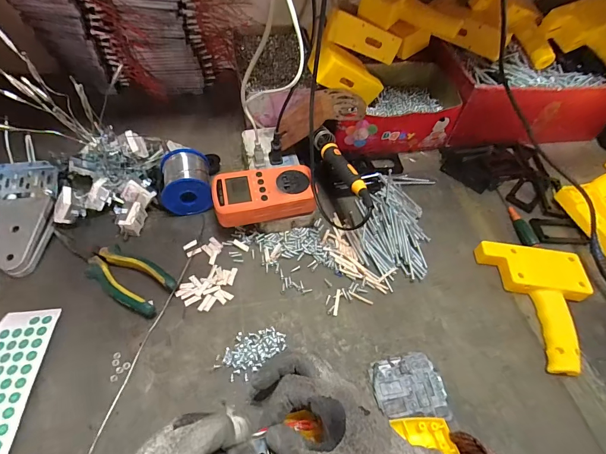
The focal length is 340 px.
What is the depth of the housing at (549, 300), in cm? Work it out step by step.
Opposite edges: (492, 241), (578, 375)
Real size ~ 19.7 cm
Size in pixels = sqrt((578 - 492)**2 + (375 - 241)**2) = 159 px
Distance = focal length * real size / size in pixels = 340 * 19.7 / 159 = 42.1 cm
